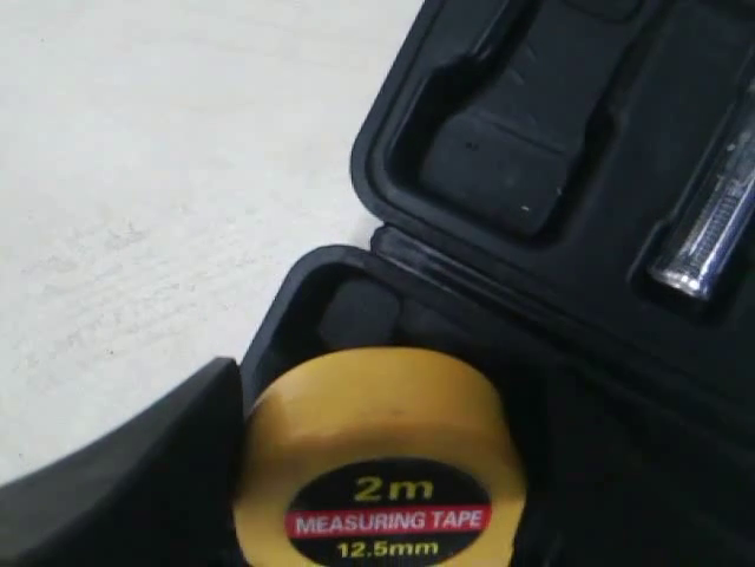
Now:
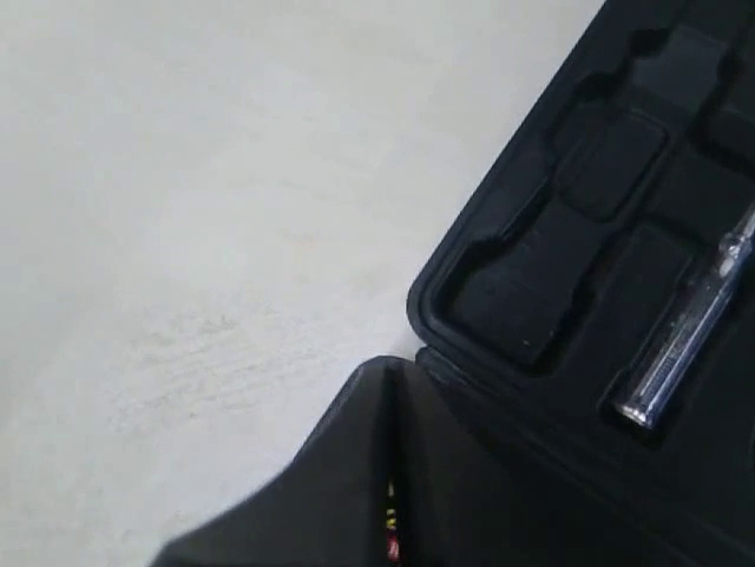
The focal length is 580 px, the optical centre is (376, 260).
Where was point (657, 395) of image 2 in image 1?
[714, 250]
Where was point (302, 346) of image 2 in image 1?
[235, 251]
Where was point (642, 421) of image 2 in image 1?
[694, 289]
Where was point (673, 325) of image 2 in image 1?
[732, 148]
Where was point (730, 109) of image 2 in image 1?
out of view
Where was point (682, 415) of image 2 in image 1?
[752, 274]
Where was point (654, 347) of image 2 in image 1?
[706, 185]
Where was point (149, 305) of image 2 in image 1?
[40, 223]
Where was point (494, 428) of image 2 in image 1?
[487, 323]
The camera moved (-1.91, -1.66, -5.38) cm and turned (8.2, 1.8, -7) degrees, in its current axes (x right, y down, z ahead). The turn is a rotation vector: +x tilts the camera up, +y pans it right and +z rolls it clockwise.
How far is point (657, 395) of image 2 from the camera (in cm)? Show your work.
In image 1: (714, 250)
Lens distortion: small
Without the rotation = (714, 250) rotated by (-8.2, -1.8, 7) degrees = (688, 373)
Parallax in x = 688 - 657 = 31 px
Pixels from centre = 688 - 376 = 312 px
Depth = (focal length * move right - pixels from centre * move ahead) / parallax = (580 * (-1.91) - 312 * (-5.38)) / 31 = (-1107.8 - (-1678.56)) / 31 = 570.76 / 31 = 18.4 cm
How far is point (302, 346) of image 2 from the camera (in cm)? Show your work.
In image 1: (235, 251)
Lens distortion: small
Without the rotation = (235, 251) rotated by (-8.2, -1.8, 7) degrees = (212, 316)
Parallax in x = 212 - 302 = -90 px
Pixels from centre = 212 - 376 = -164 px
Depth = (focal length * move right - pixels from centre * move ahead) / parallax = (580 * (-1.91) - (-164) * (-5.38)) / (-90) = (-1107.8 - 882.32) / (-90) = -1990.12 / (-90) = 22.1 cm
